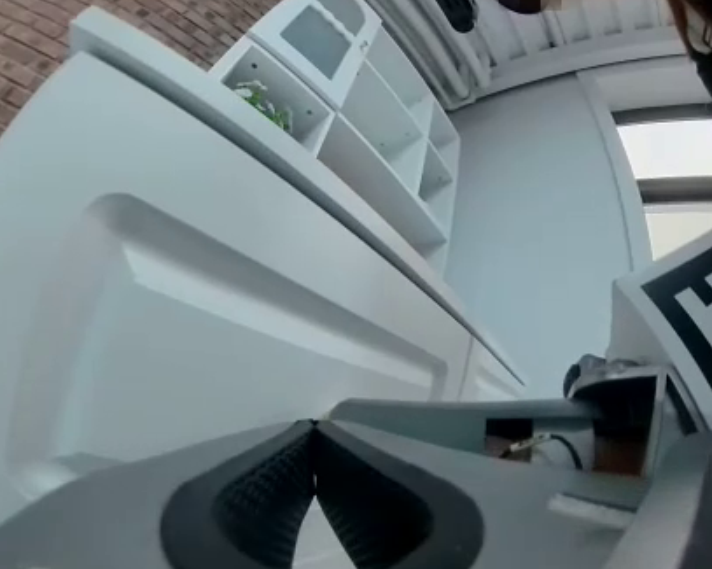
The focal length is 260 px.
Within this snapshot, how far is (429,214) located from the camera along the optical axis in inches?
39.36

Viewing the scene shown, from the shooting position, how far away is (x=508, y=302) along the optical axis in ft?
3.744

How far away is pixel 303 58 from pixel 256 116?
26.09 inches

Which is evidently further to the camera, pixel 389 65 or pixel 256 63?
pixel 389 65

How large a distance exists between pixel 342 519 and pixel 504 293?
1.287 metres

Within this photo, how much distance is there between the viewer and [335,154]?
80.6cm

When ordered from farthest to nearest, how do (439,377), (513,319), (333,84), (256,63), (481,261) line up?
(481,261), (513,319), (333,84), (256,63), (439,377)

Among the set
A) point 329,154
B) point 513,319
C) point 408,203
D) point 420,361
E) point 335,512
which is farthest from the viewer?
point 513,319

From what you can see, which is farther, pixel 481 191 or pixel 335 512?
pixel 481 191

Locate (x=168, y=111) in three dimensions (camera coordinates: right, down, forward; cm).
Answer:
(-7.3, -7.2, 8.0)

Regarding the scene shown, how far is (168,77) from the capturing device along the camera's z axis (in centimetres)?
7.7

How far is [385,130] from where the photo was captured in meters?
1.026

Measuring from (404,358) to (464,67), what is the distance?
221.1 cm

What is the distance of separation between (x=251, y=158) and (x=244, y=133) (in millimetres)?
12

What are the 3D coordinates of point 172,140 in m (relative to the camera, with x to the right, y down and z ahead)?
(-0.071, -0.059, 0.082)

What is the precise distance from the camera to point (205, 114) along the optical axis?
0.305 feet

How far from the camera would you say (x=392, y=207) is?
1.002 meters

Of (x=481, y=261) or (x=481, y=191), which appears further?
(x=481, y=191)

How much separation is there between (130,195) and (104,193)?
10mm

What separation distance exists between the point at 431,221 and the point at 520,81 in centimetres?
164.1

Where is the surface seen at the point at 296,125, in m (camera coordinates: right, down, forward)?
(-0.157, -0.456, 0.675)

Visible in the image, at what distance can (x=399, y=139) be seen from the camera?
1.057 meters

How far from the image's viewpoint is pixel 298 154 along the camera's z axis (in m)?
0.125
